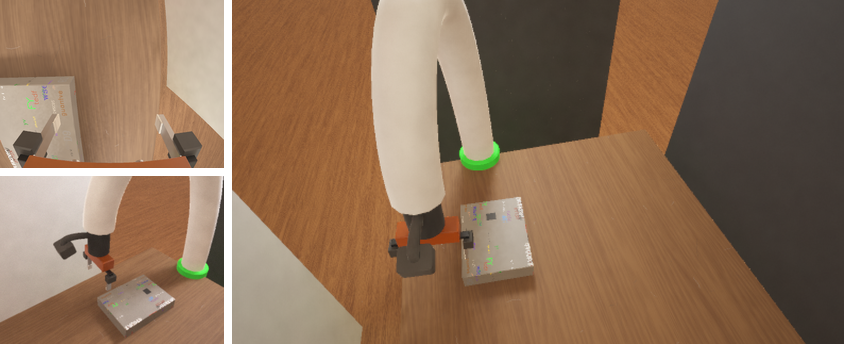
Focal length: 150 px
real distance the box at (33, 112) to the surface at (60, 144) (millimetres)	51
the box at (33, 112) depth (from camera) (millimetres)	145
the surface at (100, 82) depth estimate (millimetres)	170
